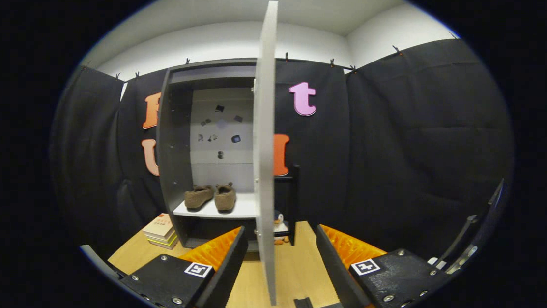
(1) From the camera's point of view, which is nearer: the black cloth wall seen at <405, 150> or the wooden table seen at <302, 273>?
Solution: The wooden table is closer.
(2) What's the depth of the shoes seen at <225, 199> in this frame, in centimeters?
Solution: Close to 52.0 centimeters.
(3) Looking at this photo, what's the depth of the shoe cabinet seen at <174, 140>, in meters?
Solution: About 0.555 meters from the camera.
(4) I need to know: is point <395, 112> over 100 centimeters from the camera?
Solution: No
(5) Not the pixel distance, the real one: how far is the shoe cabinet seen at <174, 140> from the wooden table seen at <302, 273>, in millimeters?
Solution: Roughly 795 millimeters.
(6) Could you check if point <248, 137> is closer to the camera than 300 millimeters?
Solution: No
